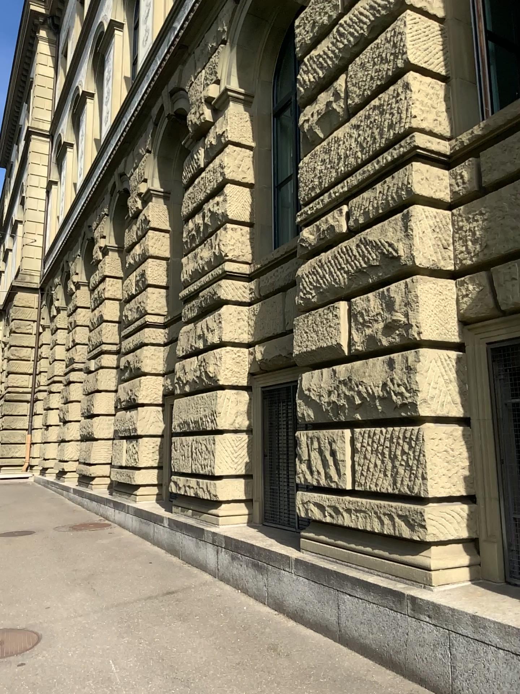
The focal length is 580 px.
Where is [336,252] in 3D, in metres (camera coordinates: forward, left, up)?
(4.75, -0.63, 0.72)

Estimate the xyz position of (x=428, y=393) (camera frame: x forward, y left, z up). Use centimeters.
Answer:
(379, -111, -35)

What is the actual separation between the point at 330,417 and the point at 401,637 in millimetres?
1626

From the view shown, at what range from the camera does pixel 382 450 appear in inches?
160

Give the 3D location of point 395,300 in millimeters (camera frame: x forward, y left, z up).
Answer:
(4102, -970, 274)

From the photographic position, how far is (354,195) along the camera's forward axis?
15.3 ft

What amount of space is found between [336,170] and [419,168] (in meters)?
0.90

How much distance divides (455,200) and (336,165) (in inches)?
49.7

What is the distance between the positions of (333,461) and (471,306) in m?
1.59

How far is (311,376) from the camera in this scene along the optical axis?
4.87 metres

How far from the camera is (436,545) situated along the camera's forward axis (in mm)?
3631

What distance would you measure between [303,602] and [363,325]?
217cm

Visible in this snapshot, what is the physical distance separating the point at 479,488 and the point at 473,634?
1.01 meters

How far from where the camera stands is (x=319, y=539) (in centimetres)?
462

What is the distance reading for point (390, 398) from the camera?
3.99m

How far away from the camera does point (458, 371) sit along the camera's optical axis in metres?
3.98

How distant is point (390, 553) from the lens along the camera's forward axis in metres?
3.90

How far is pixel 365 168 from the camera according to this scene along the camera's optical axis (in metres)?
4.58
